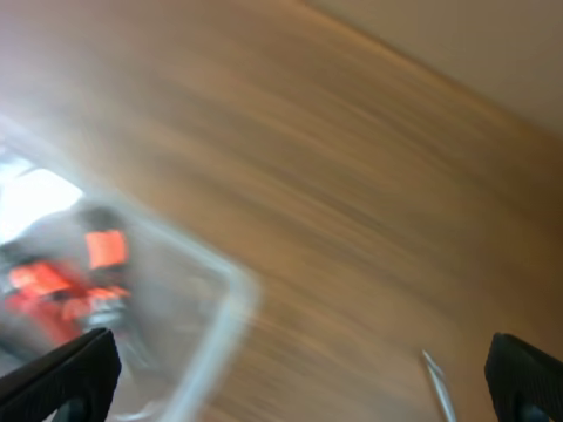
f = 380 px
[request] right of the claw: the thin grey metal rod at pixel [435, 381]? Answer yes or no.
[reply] yes
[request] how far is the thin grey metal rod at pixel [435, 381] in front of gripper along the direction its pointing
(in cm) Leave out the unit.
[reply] 22.4
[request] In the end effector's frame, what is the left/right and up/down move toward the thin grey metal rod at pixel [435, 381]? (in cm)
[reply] 14.3 right; 26.7 down
